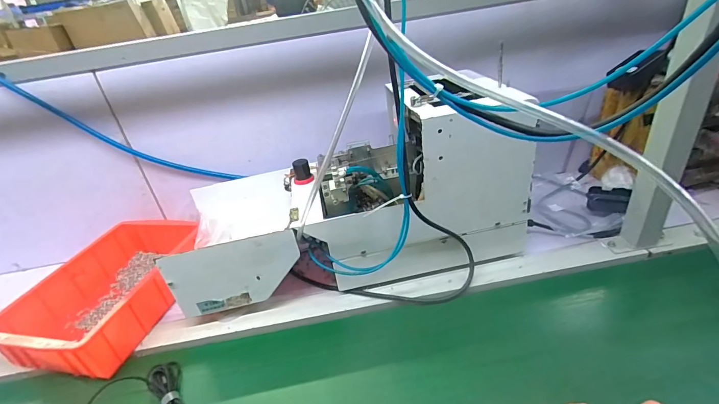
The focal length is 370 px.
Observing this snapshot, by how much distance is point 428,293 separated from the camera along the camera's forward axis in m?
0.59

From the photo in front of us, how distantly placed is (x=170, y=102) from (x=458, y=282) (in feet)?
2.02

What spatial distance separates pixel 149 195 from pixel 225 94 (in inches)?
10.80

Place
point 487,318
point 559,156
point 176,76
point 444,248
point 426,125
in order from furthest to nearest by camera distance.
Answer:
point 559,156 → point 176,76 → point 444,248 → point 487,318 → point 426,125

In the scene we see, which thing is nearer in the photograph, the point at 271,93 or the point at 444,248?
the point at 444,248

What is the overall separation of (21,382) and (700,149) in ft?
4.17

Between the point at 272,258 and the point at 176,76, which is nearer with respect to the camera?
the point at 272,258

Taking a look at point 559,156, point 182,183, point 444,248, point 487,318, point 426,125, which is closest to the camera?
point 426,125

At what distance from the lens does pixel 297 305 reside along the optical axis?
610 millimetres

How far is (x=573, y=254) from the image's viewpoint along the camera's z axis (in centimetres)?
63.3

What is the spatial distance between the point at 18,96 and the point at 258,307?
0.56 m

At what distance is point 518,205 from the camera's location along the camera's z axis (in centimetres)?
58.5

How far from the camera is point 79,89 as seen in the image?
0.65 meters

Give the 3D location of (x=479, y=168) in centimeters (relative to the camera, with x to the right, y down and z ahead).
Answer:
(17.7, -5.0, 54.0)

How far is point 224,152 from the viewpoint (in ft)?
2.46

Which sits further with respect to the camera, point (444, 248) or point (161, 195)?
point (161, 195)

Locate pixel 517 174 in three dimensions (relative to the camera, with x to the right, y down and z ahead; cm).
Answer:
(23.8, -4.1, 55.2)

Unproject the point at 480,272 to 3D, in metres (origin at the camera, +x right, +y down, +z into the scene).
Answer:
(0.212, 0.124, 0.641)

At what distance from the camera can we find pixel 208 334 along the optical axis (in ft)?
1.90

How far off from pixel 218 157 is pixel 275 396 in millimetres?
475

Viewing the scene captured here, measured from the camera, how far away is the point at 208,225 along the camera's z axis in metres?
0.70

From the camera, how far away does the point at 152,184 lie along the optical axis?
29.64 inches

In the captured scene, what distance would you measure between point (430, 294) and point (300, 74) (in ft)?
1.49
